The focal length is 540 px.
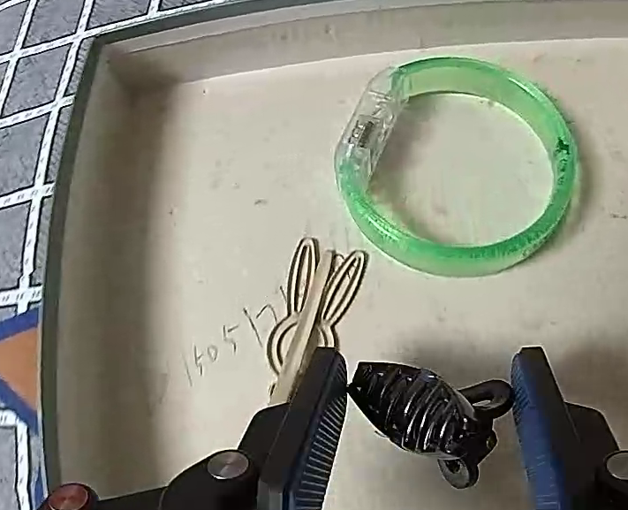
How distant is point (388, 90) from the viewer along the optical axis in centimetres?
17.0

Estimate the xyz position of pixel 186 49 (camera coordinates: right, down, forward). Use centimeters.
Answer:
(-4.9, -7.3, 18.6)

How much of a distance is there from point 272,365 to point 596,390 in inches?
3.69

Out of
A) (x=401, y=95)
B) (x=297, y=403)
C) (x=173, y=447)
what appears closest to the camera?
(x=297, y=403)

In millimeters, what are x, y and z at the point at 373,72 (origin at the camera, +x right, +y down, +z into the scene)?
(20, -66, 189)

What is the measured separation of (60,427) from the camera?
5.19 inches

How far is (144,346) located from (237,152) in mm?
72

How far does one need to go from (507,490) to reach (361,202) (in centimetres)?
9.1

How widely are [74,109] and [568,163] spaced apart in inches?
6.28

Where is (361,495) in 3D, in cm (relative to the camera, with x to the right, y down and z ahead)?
(1.1, 6.6, 13.9)

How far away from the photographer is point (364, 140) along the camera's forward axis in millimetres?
164

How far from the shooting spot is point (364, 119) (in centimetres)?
16.4

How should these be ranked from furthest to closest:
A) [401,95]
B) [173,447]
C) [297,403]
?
[401,95] > [173,447] > [297,403]

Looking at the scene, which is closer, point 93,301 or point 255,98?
point 93,301

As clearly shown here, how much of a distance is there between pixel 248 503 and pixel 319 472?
0.017 metres

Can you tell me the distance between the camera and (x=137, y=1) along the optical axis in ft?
0.771

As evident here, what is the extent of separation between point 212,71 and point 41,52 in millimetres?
108

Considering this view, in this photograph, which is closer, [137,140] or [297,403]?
[297,403]

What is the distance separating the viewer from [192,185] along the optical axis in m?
0.183

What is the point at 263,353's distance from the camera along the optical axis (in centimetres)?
15.8

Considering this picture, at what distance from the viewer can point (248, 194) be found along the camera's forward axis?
178 mm

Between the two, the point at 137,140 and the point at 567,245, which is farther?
the point at 137,140

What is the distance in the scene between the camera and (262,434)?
93mm
